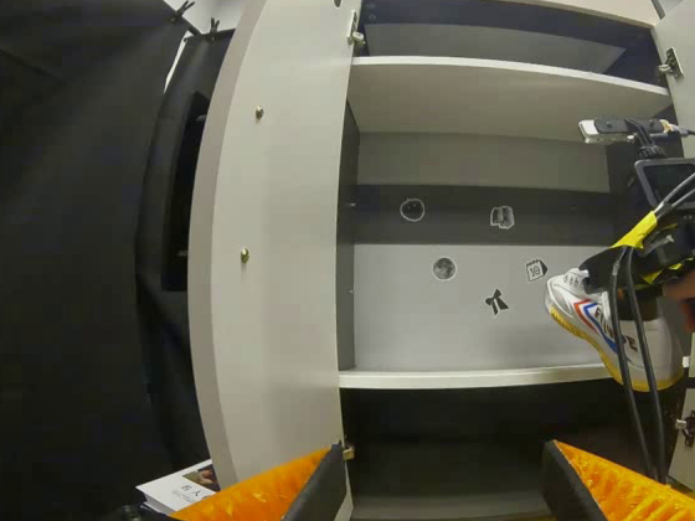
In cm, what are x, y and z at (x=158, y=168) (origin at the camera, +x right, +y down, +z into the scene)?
(-58.7, -30.9, 107.4)

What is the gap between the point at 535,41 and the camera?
620mm

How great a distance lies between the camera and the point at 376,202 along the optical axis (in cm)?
75.0

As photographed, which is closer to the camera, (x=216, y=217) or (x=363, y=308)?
(x=216, y=217)

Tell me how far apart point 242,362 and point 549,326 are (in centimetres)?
63.5

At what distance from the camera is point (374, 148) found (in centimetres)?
75.5

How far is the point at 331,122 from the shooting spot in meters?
0.465

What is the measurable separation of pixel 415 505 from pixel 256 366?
37.5 centimetres

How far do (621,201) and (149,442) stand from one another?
133.0 centimetres

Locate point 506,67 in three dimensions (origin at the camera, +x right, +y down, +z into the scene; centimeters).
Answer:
(21.5, -33.3, 49.3)

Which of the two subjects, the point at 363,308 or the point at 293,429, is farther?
the point at 363,308

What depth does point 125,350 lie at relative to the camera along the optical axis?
91.8 cm

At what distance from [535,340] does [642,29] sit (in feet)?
2.466

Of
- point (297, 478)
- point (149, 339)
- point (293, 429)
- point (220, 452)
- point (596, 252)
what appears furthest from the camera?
point (149, 339)

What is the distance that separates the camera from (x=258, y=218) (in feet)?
0.894

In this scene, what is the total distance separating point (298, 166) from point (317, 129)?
78mm

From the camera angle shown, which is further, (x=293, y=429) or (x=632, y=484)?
(x=293, y=429)

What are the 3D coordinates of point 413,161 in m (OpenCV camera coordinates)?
(0.121, -0.217, 0.739)

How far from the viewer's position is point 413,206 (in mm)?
736

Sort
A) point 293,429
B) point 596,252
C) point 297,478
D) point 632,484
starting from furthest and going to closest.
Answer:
point 596,252 → point 293,429 → point 297,478 → point 632,484

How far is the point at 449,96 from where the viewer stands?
60.1 centimetres

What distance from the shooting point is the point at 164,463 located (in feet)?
3.020

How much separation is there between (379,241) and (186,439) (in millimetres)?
866
